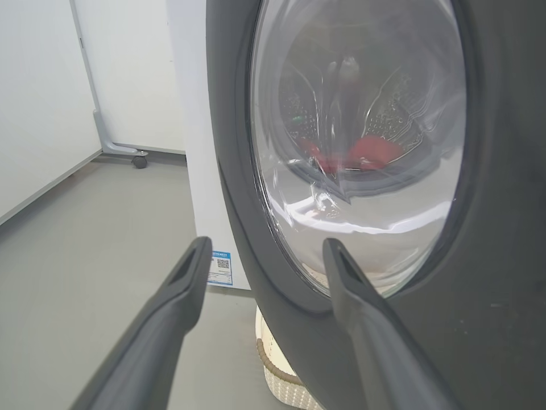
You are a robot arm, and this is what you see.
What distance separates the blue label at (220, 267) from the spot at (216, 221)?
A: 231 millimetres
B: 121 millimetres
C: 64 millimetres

B

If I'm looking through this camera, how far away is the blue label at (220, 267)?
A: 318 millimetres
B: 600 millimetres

B

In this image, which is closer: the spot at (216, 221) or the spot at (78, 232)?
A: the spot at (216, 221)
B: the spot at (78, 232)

A

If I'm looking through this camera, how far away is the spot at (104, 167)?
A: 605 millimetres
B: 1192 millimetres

B

